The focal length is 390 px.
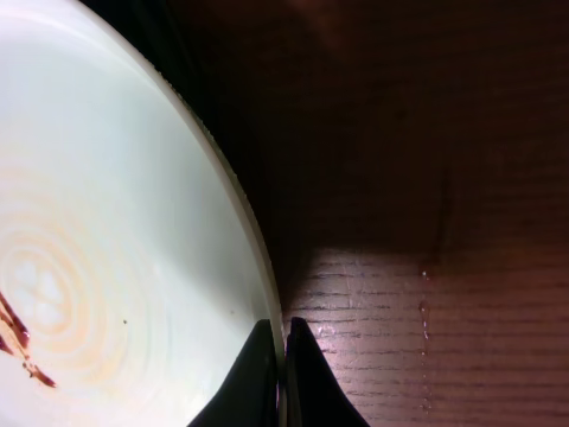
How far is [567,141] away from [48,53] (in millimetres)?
136

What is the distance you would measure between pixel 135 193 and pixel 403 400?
106 millimetres

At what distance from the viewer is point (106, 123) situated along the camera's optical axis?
0.322ft

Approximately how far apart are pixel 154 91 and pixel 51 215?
49mm

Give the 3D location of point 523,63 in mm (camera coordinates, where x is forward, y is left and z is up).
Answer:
(97, -60, 38)

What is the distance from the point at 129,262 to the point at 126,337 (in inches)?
0.98

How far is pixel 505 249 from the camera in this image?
0.360 ft

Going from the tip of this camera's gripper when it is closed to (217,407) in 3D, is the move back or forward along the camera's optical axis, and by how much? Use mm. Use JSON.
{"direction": "back", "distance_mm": 38}

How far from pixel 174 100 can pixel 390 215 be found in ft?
0.221

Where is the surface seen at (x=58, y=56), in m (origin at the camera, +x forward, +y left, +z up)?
(0.097, 0.058, 0.040)

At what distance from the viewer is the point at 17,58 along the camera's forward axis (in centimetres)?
9.9

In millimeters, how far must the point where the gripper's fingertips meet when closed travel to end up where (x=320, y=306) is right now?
31

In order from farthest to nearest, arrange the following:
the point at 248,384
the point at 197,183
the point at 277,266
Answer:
the point at 277,266 > the point at 197,183 > the point at 248,384

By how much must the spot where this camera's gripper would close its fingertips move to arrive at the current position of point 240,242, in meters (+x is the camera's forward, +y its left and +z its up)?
(0.004, 0.009, 0.027)

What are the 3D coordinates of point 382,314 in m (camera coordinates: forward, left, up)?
(0.120, -0.030, -0.031)

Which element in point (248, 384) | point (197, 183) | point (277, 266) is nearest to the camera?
point (248, 384)

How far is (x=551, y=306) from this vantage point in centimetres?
11.1

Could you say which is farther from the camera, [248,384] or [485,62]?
[485,62]

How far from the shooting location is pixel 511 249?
0.109m

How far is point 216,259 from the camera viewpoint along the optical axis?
10.1 centimetres

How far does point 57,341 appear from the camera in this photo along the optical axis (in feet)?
0.401

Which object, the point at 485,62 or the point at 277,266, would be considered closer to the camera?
the point at 485,62

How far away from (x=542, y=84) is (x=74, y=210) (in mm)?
129

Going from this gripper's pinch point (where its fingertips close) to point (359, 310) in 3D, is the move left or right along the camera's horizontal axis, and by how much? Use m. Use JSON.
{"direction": "right", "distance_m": 0.026}

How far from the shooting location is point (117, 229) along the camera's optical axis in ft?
0.347

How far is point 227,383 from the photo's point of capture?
0.064m

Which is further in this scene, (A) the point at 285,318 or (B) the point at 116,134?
(A) the point at 285,318
